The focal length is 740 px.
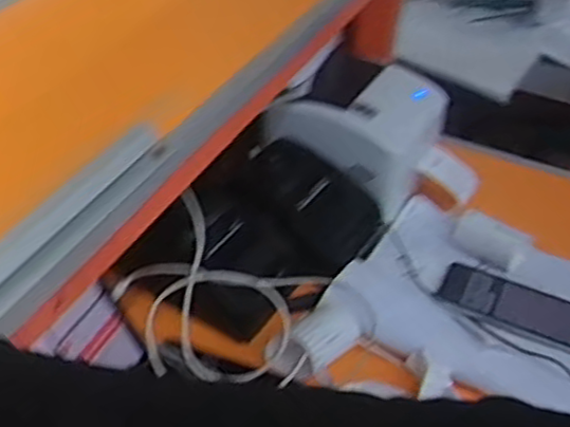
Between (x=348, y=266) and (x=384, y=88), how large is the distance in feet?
1.094

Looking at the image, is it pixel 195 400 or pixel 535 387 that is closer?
pixel 195 400

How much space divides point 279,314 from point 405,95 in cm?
43.1

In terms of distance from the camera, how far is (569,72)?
4.498ft

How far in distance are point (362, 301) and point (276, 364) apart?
117mm

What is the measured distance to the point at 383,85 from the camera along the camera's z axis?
1.073 metres

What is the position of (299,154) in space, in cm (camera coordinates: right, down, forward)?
(1.9, -7.7, 96.2)

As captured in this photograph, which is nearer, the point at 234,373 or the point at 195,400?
the point at 195,400

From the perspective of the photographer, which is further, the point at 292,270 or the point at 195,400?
the point at 292,270

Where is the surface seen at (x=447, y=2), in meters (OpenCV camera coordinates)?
(0.327, -0.424, 1.489)

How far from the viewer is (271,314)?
0.840 metres

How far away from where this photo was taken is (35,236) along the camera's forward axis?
70.0 centimetres

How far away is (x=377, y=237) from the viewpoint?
0.952m

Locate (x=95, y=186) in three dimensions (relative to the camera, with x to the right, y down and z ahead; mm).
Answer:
(-189, -27, 730)

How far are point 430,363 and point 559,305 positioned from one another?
205mm

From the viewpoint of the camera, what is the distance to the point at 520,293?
910 mm

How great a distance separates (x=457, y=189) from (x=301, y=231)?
23.0 centimetres

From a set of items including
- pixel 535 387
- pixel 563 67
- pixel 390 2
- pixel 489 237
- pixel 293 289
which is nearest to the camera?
pixel 535 387

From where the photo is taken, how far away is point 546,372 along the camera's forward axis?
800 millimetres

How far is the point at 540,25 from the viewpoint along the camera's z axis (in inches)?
56.83

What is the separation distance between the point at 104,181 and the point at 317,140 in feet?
1.041

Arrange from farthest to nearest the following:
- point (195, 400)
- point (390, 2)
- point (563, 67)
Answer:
point (563, 67)
point (390, 2)
point (195, 400)

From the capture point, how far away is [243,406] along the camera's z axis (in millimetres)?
316
